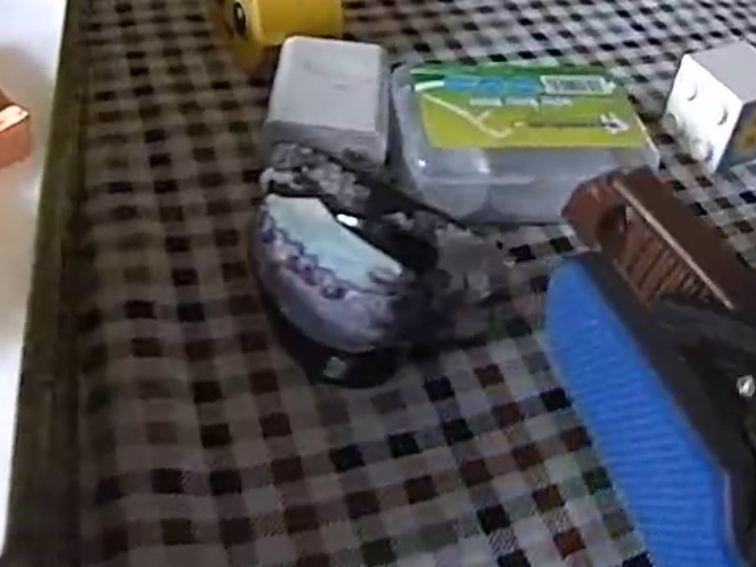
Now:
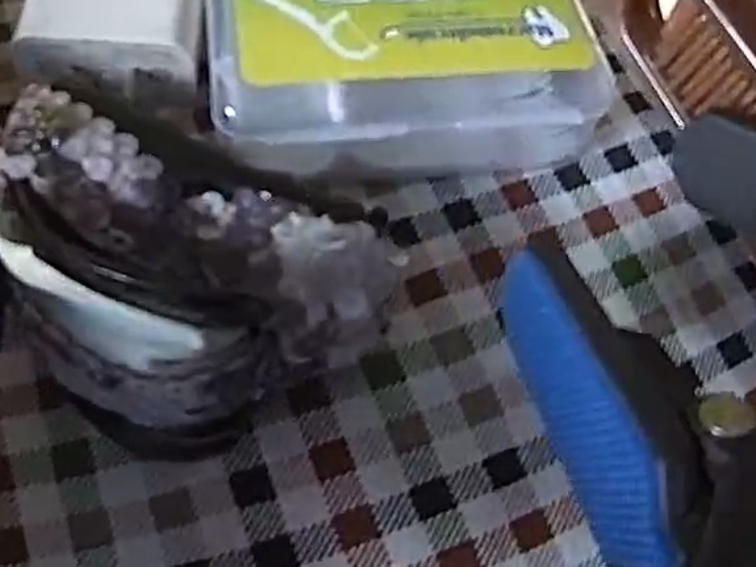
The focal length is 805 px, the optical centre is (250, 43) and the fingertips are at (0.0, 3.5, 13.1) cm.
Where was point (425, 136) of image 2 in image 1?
[538, 185]
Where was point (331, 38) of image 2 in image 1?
[481, 124]
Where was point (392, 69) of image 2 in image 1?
[518, 142]
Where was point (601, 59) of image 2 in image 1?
[649, 143]
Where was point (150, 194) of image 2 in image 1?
[362, 206]
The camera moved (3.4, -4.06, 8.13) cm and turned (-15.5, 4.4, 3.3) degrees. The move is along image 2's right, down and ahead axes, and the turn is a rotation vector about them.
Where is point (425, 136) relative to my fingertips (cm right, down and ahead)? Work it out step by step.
In image 1: (538, 185)
Lens distortion: large, but it has little effect on this depth
Without the rotation = (538, 185) rotated by (15.5, -4.4, -3.3) degrees = (469, -50)
Shift in y = -50 − 136 = -186 px
Pixels from centre = -50 − 43 = -93 px
Depth = (focal length × move down − pixels from centre × move ahead) ÷ shift = (805 × (-4.06) − (-93) × 8.13) ÷ (-186) = (-3268.3 − (-756.09)) ÷ (-186) = -2512.21 ÷ (-186) = 13.5 cm
Right of the camera = (x − centre x) × depth ÷ focal length = (425 − 250) × 13.5 ÷ 805 = 2.9 cm
Down from the camera = (y − centre y) × depth ÷ focal length = (136 − 43) × 13.5 ÷ 805 = 1.6 cm
Offset = (right, down, depth) − fingertips = (2.9, 1.6, 13.5) − (0.0, 3.5, 13.1) = (2.9, -1.9, 0.4) cm
Between the fingers? maybe
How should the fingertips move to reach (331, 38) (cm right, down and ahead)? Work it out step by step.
In image 1: (481, 124)
Lens distortion: small
Without the rotation = (481, 124) rotated by (15.5, -4.4, -3.3) degrees = (415, -107)
Shift in y = -107 − 38 = -145 px
Pixels from centre = -107 − 43 = -150 px
Depth = (focal length × move down − pixels from centre × move ahead) ÷ shift = (805 × (-4.06) − (-150) × 8.13) ÷ (-145) = (-3268.3 − (-1219.5)) ÷ (-145) = -2048.8 ÷ (-145) = 14.1 cm
Right of the camera = (x − centre x) × depth ÷ focal length = (331 − 250) × 14.1 ÷ 805 = 1.4 cm
Down from the camera = (y − centre y) × depth ÷ focal length = (38 − 43) × 14.1 ÷ 805 = -0.1 cm
Offset = (right, down, depth) − fingertips = (1.4, -0.1, 14.1) − (0.0, 3.5, 13.1) = (1.4, -3.6, 1.0) cm
Between the fingers? no
